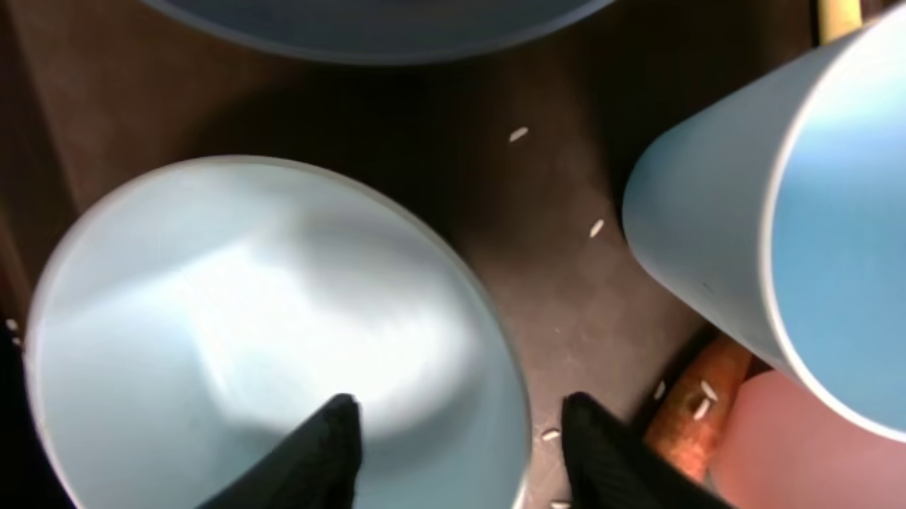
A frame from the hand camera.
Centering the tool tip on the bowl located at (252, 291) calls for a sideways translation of 6.2 cm to the left.
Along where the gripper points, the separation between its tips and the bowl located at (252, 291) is 5.1 cm.
